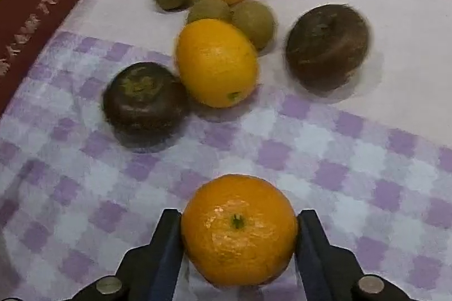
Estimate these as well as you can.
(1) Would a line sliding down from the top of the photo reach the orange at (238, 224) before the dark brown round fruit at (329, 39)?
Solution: No.
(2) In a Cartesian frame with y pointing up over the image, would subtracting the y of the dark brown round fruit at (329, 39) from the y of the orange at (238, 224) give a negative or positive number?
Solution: Negative.
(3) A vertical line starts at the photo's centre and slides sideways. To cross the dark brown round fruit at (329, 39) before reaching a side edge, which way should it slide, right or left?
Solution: Right.
